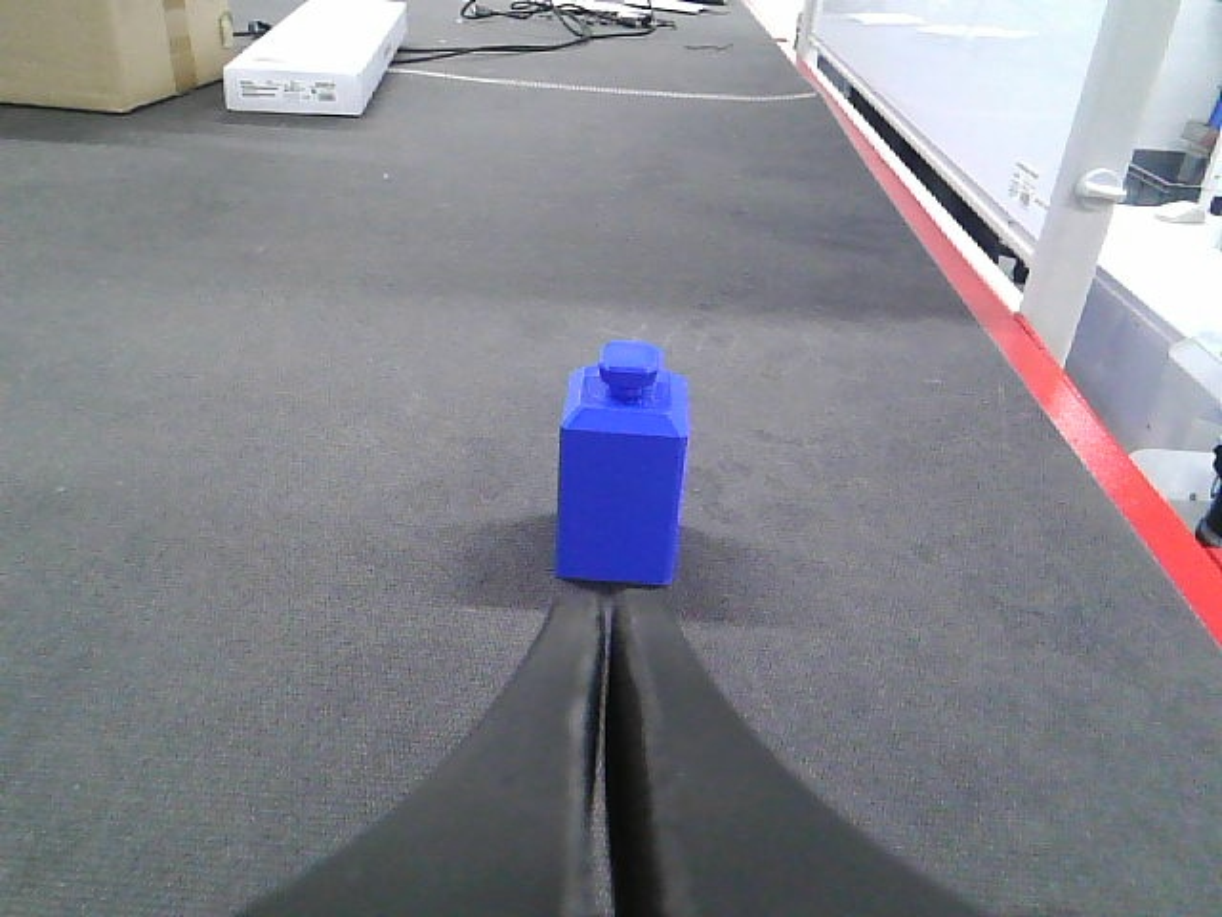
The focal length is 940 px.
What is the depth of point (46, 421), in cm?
45.3
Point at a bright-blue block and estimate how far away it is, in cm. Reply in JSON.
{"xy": [625, 405], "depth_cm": 34.3}
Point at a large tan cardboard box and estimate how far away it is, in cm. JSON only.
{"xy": [107, 56], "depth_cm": 94.8}
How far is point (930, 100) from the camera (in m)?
0.97
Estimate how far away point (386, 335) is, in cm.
56.2
